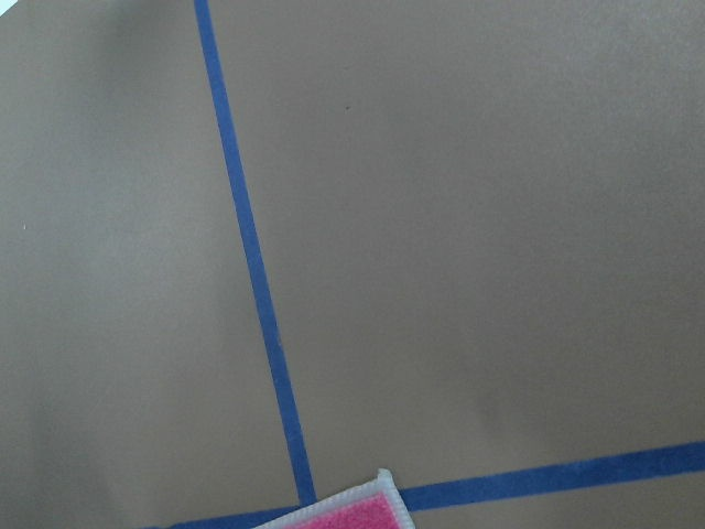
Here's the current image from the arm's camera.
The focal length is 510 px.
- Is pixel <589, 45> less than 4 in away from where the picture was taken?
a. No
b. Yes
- a. No
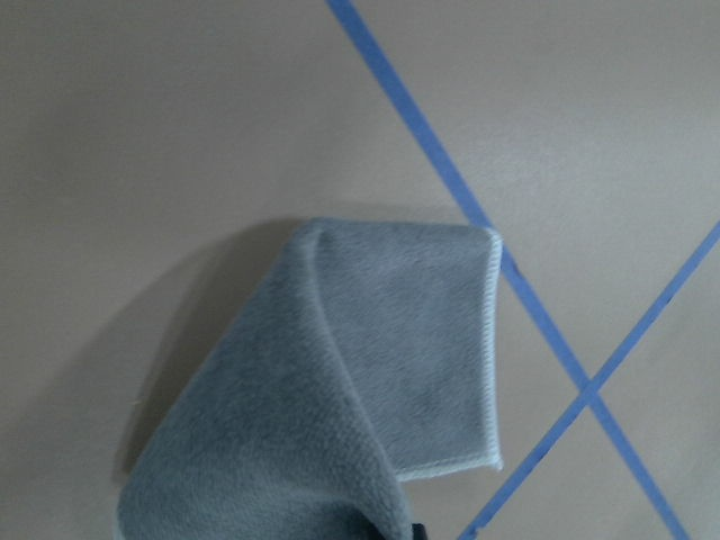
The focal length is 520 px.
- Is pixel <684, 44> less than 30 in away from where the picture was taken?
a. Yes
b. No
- a. Yes
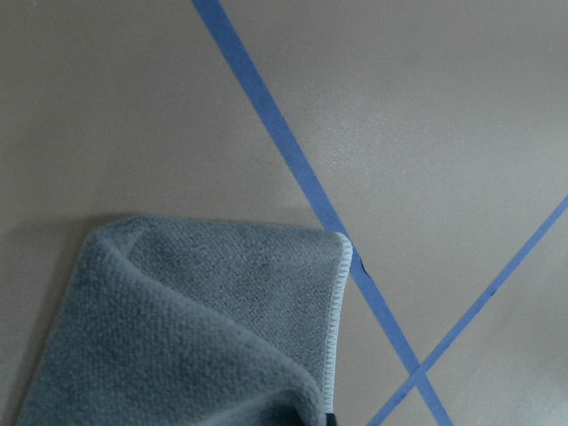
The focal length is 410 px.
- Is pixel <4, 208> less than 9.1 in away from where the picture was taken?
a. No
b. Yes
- b. Yes
